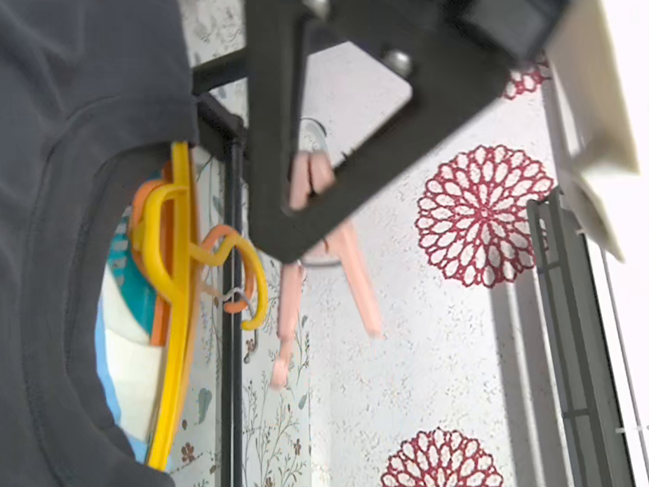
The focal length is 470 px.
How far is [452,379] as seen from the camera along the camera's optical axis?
2.007ft

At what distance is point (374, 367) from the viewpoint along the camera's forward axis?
2.187 ft

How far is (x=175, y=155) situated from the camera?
0.300m

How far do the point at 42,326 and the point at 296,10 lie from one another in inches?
6.25

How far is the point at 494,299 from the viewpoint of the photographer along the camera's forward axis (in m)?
0.620

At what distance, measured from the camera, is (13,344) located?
0.600ft

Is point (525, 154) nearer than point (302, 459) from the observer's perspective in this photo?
No

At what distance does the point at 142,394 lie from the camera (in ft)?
0.843

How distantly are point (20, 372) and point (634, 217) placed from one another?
212 mm

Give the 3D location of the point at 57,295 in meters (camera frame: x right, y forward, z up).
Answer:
(-0.106, 0.214, -0.022)

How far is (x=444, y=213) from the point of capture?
27.37 inches

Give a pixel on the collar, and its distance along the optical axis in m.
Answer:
(61, 299), 0.216 m

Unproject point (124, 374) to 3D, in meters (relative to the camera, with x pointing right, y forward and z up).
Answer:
(-0.099, 0.256, -0.064)

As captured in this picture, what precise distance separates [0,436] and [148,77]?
0.184m

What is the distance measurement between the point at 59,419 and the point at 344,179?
0.488 ft

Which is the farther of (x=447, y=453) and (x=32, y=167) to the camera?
(x=447, y=453)

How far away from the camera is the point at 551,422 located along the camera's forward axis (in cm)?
53.6

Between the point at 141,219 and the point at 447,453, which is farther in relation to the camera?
the point at 447,453
